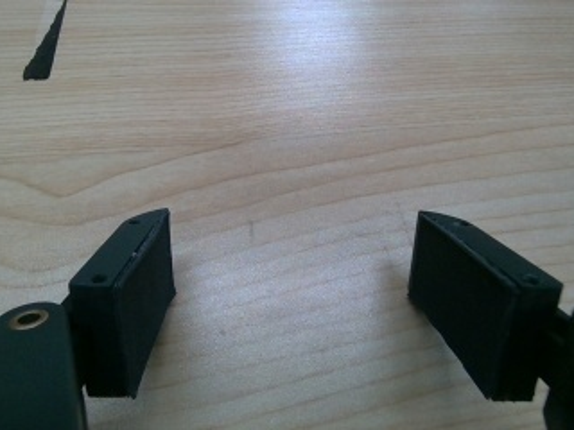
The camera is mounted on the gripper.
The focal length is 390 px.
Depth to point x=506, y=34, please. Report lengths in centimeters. 16.9 centimeters.
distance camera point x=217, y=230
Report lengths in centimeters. 11.5 centimeters.
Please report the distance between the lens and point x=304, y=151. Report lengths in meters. 0.132 meters.
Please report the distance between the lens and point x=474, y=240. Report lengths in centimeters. 8.1 centimeters.
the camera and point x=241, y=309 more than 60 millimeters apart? Yes.
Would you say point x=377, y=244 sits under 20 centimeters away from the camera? Yes.
